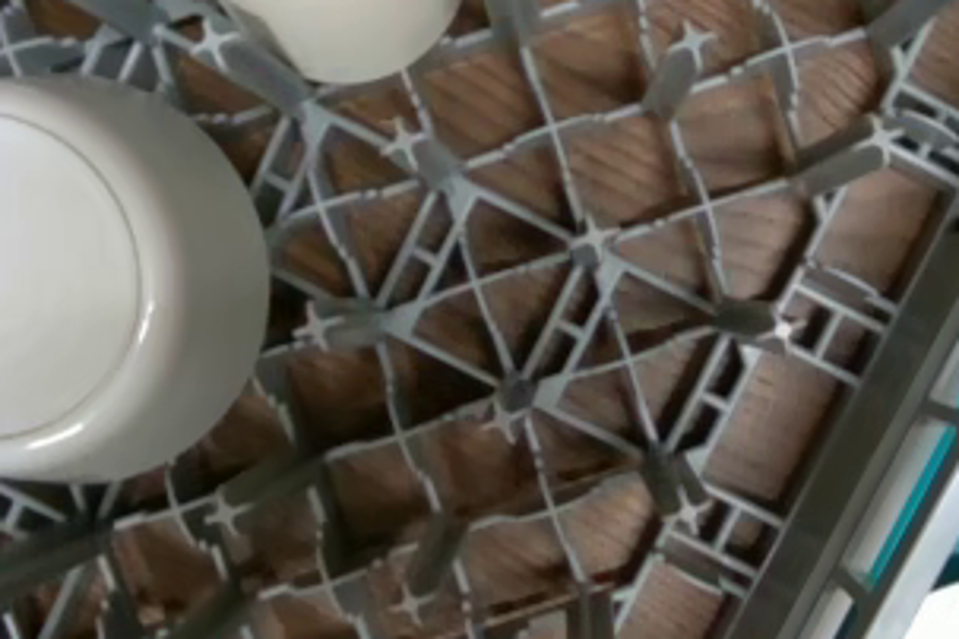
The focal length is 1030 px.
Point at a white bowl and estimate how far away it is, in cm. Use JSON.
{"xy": [33, 245], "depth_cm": 25.0}
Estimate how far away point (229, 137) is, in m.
0.333
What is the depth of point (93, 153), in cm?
25.1
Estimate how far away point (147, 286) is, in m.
0.253
